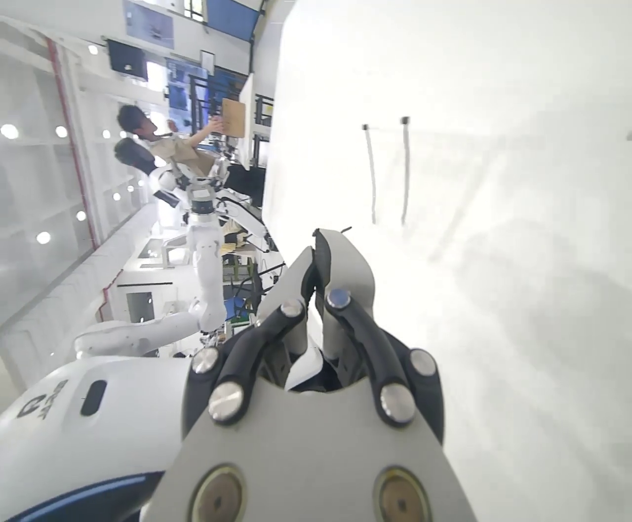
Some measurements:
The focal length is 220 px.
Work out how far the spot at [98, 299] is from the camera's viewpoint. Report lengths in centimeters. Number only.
367.0

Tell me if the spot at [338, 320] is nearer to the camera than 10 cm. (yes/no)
Yes

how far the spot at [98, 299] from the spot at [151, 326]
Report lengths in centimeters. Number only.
458.6

